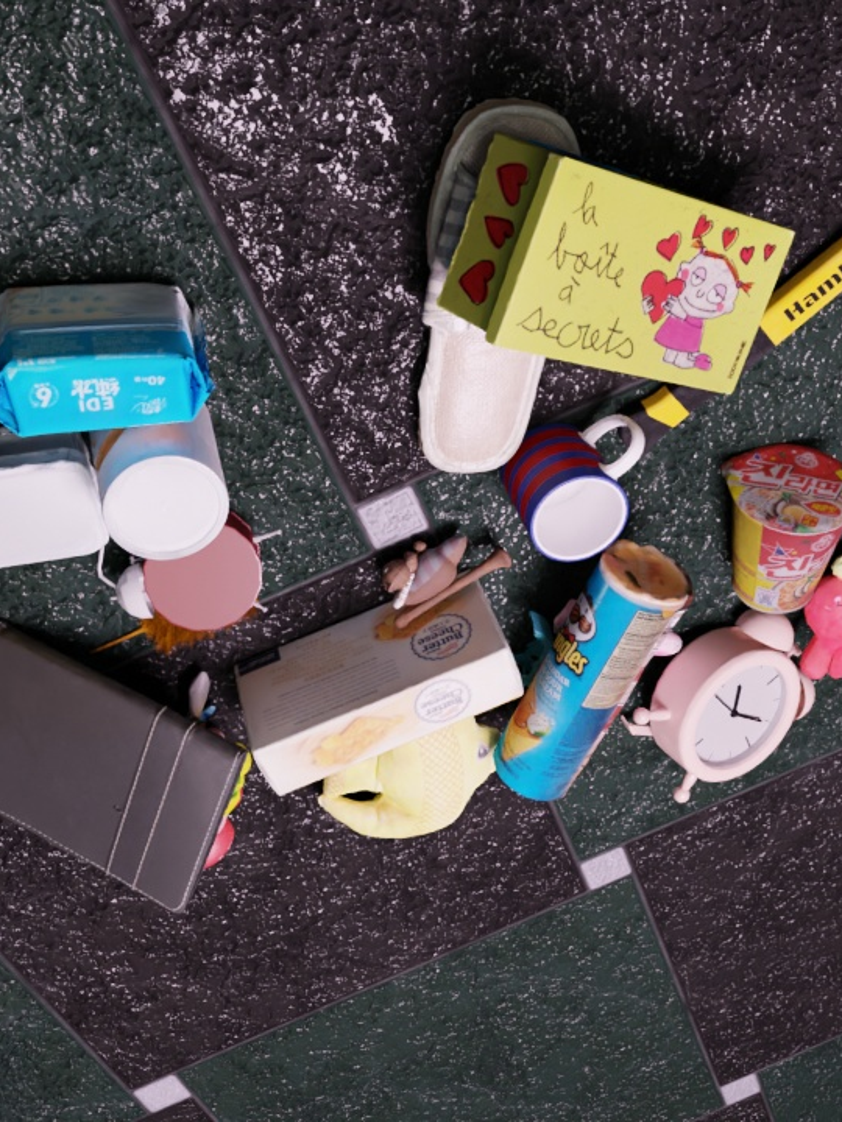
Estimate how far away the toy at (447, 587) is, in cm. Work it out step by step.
Opposite edges: (394, 619), (507, 552)
Physical span: about 10.1 cm
Span in pixels = sqrt((507 - 394)^2 + (619 - 552)^2) = 131 px
Focal length: about 1430 px
Distance = focal length * physical span / span in pixels = 1430 * 10.1 / 131 = 110.3 cm
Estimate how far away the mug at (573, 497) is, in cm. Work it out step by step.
Opposite edges: (567, 425), (567, 562)
Physical span: about 10.1 cm
Span in pixels = 562 - 425 = 137 px
Distance = focal length * physical span / span in pixels = 1430 * 10.1 / 137 = 105.4 cm
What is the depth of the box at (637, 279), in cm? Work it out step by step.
Opposite edges: (461, 229), (759, 329)
Physical span: about 20.2 cm
Span in pixels = sqrt((759 - 461)^2 + (329 - 229)^2) = 314 px
Distance = focal length * physical span / span in pixels = 1430 * 20.2 / 314 = 92.0 cm
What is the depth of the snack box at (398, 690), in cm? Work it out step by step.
Opposite edges: (248, 735), (502, 630)
Physical span: about 21.3 cm
Span in pixels = sqrt((502 - 248)^2 + (735 - 630)^2) = 275 px
Distance = focal length * physical span / span in pixels = 1430 * 21.3 / 275 = 110.8 cm
